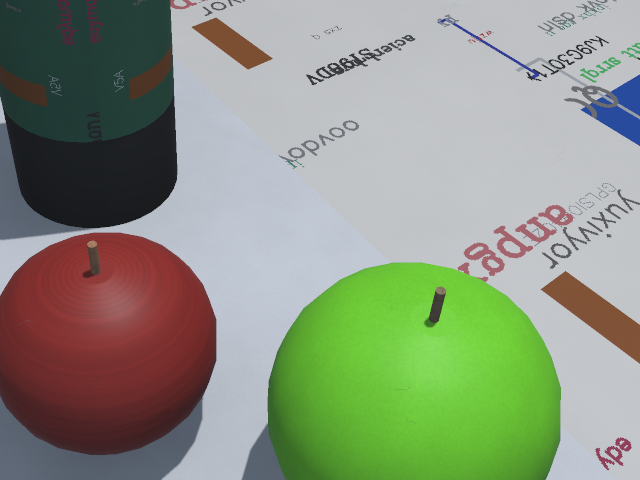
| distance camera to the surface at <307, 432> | 22 cm |
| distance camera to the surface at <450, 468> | 21 cm |
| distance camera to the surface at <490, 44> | 44 cm |
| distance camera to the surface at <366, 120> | 39 cm |
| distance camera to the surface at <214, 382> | 29 cm |
